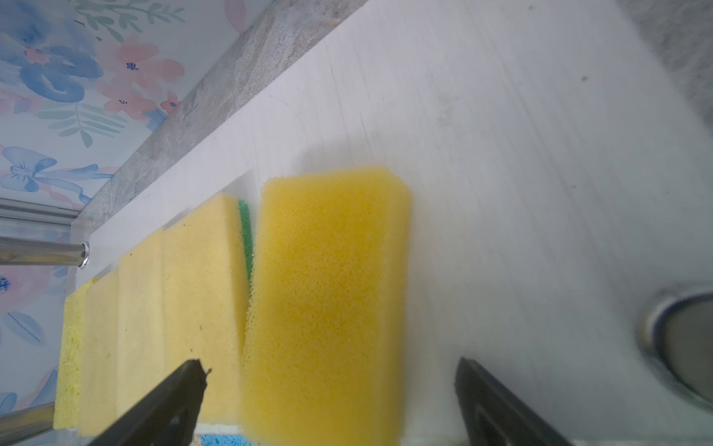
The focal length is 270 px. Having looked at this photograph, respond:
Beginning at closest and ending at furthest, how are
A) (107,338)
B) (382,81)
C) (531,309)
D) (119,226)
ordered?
(531,309), (382,81), (107,338), (119,226)

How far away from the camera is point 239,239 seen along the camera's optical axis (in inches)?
5.86

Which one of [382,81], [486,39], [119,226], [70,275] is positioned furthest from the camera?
[70,275]

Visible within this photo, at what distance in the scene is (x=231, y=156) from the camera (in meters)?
0.187

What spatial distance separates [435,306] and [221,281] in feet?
0.363

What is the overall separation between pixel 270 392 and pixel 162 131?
424 millimetres

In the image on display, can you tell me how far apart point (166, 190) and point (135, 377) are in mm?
142

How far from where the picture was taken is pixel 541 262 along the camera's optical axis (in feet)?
0.322

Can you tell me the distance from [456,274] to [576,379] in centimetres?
4.4

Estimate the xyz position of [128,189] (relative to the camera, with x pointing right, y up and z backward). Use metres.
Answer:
(-0.380, 0.052, -0.405)

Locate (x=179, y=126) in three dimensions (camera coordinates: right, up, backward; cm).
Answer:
(-25.6, 13.0, -35.8)

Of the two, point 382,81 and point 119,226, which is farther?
point 119,226

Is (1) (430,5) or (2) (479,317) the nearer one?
(2) (479,317)

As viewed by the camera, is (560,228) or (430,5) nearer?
(560,228)

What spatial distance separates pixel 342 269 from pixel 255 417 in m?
0.073

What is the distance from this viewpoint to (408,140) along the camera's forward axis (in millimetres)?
127

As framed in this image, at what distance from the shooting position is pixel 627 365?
0.281ft

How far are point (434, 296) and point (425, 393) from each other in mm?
35

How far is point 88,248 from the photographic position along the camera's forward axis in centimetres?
29.1

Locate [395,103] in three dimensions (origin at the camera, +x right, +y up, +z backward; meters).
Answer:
(0.018, 0.055, -0.133)

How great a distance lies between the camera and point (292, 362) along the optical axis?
0.346 feet

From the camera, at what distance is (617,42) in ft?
0.323

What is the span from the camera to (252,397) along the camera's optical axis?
4.45 inches
